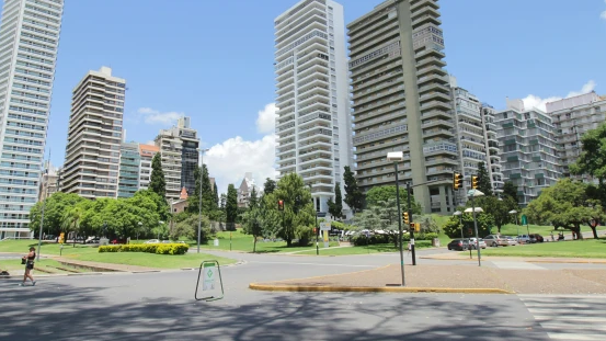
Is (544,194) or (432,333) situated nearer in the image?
(432,333)

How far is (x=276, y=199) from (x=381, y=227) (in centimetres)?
1285

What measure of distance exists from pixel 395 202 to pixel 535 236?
85.2ft

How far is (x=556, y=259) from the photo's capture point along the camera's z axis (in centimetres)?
3084

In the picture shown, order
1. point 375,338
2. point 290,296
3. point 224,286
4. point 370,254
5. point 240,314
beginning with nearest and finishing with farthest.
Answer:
point 375,338 → point 240,314 → point 290,296 → point 224,286 → point 370,254

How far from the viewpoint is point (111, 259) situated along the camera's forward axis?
32.3 meters

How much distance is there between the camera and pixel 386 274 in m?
20.4

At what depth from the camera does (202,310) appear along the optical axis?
11.1 m

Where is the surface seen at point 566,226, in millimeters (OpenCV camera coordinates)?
(34599, 7279, 59552)

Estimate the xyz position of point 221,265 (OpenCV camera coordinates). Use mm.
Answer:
(-5625, 6486, 29198)

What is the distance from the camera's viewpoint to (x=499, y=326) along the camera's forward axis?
9.22 m

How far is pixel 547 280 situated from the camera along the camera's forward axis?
17.5 m

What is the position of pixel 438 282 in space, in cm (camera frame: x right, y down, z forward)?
(510, 422, 1688)

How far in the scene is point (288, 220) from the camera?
5201cm

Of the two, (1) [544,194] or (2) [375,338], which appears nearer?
(2) [375,338]

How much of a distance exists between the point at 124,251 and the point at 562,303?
1379 inches

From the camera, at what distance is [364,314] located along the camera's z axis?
1073 centimetres

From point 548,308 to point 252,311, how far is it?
7492 millimetres

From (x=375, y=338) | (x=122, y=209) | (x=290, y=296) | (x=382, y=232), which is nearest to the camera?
(x=375, y=338)

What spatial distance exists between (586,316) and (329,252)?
36.5 m

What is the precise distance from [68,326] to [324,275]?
1321 cm

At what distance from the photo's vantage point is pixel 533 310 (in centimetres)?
1113

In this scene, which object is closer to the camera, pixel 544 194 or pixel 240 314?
pixel 240 314
